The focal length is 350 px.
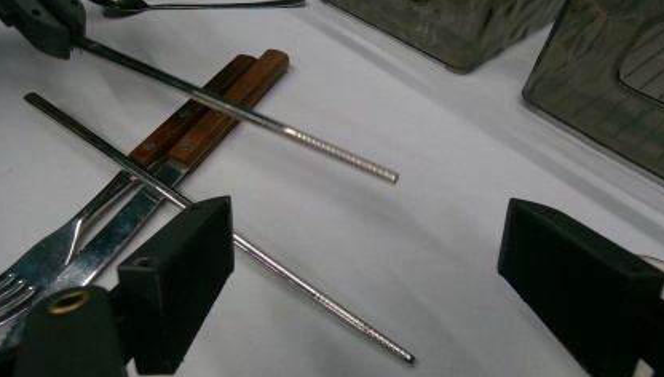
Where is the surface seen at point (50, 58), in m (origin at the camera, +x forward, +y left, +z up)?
(0.250, 0.205, 0.095)

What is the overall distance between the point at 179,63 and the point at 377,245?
18.9cm

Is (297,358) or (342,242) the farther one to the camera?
(342,242)

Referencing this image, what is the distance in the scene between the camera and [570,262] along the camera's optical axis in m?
0.071

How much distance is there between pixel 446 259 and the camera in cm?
13.8

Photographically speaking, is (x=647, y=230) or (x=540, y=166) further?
(x=540, y=166)

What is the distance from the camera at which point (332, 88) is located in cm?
20.8

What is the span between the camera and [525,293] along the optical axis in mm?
87

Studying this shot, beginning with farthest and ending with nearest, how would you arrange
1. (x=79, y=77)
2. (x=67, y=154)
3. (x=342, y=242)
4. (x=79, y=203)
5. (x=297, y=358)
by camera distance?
1. (x=79, y=77)
2. (x=67, y=154)
3. (x=79, y=203)
4. (x=342, y=242)
5. (x=297, y=358)

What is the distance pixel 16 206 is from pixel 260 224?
12.2 centimetres

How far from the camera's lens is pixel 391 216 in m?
0.151

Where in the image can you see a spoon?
(192, 3)

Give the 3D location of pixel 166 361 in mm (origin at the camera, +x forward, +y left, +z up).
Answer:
(61, 29, -31)

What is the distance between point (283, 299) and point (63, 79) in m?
0.224

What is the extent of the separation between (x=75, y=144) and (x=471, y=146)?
8.41 inches

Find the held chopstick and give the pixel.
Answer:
(313, 141)

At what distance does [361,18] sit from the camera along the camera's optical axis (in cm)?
25.2

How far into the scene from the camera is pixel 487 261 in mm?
136

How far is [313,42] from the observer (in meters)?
0.241
